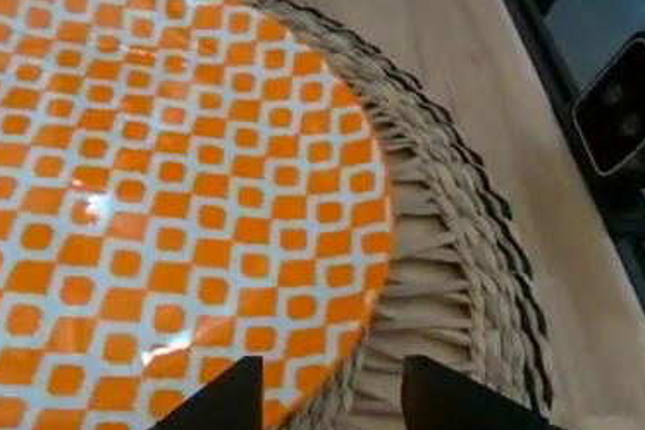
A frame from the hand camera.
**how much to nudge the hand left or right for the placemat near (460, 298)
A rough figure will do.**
Probably 5 cm to the right.

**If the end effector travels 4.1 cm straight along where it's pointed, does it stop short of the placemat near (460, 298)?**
Yes

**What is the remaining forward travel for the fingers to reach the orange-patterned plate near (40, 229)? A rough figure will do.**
That'd be 8 cm.

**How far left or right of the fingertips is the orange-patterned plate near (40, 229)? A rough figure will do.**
Should be 9 cm to the left.

